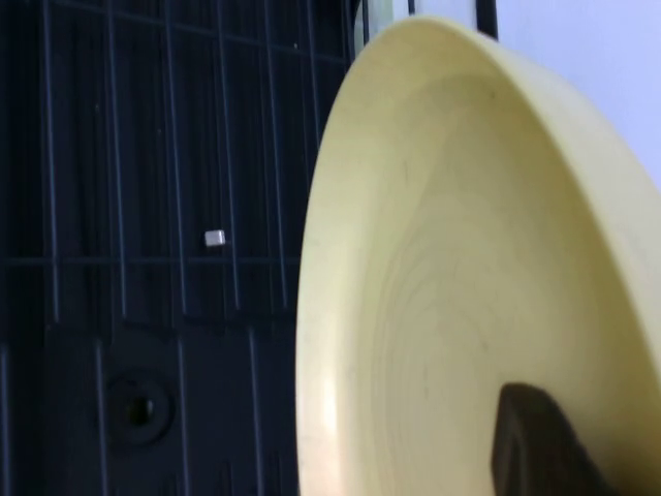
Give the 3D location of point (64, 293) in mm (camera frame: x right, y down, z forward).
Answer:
(-132, 20, 321)

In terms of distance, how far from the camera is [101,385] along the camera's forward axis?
32.8 centimetres

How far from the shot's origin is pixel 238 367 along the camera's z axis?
0.380 meters

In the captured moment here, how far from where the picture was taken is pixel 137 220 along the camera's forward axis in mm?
350

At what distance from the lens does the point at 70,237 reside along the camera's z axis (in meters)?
0.327

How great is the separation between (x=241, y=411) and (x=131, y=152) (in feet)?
0.545

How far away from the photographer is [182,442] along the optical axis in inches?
13.91

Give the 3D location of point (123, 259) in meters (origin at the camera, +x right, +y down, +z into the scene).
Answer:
(-0.109, 0.003, 0.342)

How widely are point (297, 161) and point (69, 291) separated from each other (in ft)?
0.554

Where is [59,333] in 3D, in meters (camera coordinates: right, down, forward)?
(-0.133, 0.040, 0.318)

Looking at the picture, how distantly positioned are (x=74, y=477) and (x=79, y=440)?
1.8cm

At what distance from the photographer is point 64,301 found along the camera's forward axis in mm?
321

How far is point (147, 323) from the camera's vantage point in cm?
34.6

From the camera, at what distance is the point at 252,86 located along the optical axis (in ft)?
1.306

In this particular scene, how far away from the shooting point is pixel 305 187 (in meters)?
0.418

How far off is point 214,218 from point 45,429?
14.7cm

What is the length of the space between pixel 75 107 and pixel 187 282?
0.112m

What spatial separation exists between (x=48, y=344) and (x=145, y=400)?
6.0 centimetres
